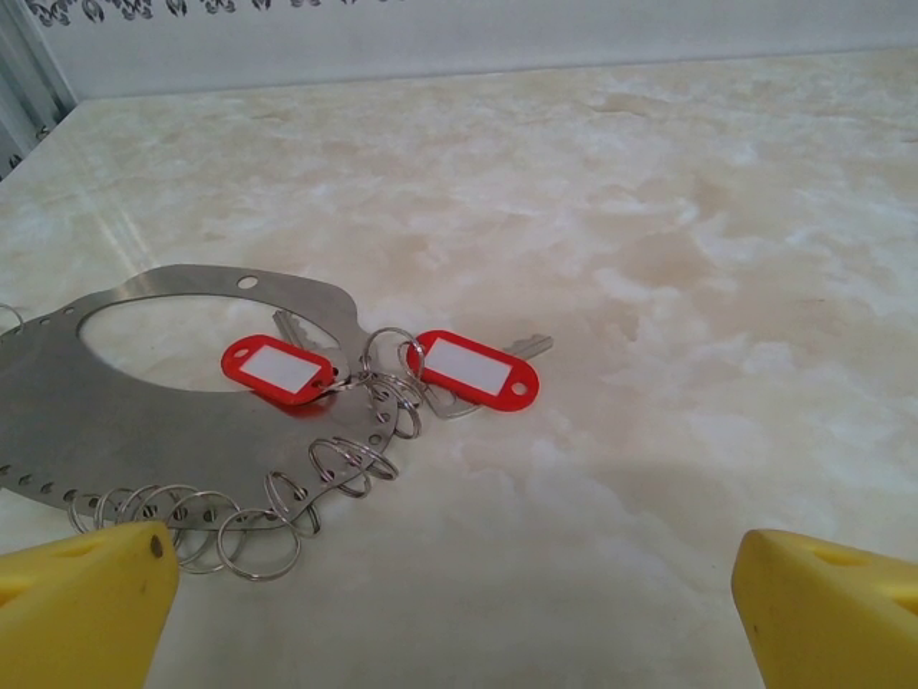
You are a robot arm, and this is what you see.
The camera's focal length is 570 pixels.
### Find the silver key at (294, 336) in the image. Is the curved silvery metal plate at (88, 429) to the right or left of it?
left

### Horizontal direction for moving the curved silvery metal plate at (88, 429) to the smaller tag at (281, 372)? (left/right)
right

